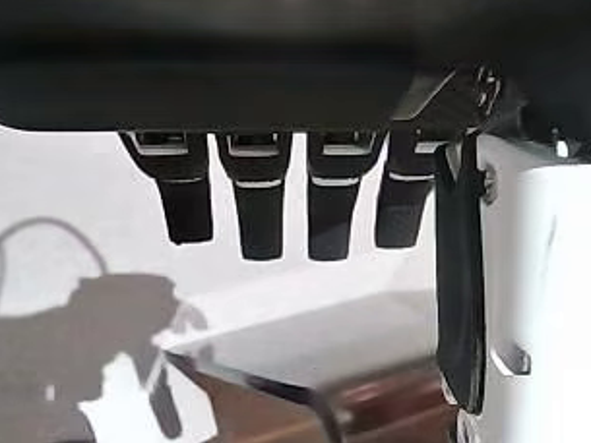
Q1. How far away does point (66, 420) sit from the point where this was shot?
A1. Approximately 53.0 cm

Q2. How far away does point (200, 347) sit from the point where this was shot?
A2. Approximately 58.5 cm

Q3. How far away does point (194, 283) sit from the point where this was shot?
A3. Approximately 60.3 cm

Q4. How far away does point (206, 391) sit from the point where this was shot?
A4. Approximately 57.6 cm

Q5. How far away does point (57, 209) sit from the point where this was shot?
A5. Approximately 58.1 cm

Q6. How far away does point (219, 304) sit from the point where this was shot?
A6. Approximately 60.4 cm

